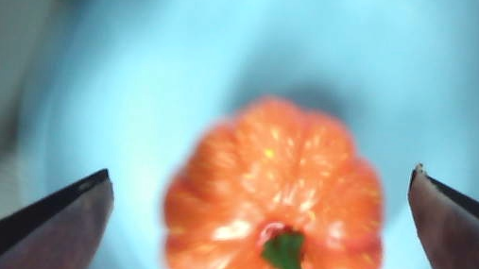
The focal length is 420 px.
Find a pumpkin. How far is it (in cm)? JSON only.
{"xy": [273, 210], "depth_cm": 13.4}
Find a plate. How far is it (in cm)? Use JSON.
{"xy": [331, 42], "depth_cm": 18.8}
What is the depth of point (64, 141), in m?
0.185
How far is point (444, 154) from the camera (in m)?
0.183
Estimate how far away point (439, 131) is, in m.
0.183
